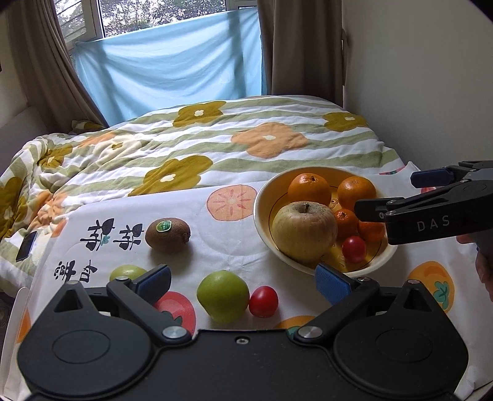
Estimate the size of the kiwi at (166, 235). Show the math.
Real span ≈ 4.8 cm
Edges: (162, 253), (172, 217)
Span in the image = √((172 − 162)² + (253 − 217)²) = 37 px
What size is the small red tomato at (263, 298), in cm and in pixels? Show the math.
Real span ≈ 3.4 cm
Edges: (261, 318), (266, 285)
Span in the image = √((266 − 261)² + (318 − 285)²) = 33 px
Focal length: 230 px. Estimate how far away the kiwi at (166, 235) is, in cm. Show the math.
Distance from the camera = focal length × real span ÷ span in the image = 230 × 4.8 ÷ 37 = 29.8 cm
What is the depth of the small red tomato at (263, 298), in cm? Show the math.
Distance from the camera = focal length × real span ÷ span in the image = 230 × 3.4 ÷ 33 = 23.7 cm
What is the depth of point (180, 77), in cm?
130.9
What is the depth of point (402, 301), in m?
0.069
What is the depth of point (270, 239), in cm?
26.4
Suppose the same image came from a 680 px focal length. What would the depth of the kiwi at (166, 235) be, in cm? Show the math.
Distance from the camera = focal length × real span ÷ span in the image = 680 × 4.8 ÷ 37 = 88.2 cm
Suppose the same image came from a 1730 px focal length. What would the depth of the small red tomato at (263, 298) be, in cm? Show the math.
Distance from the camera = focal length × real span ÷ span in the image = 1730 × 3.4 ÷ 33 = 178.2 cm
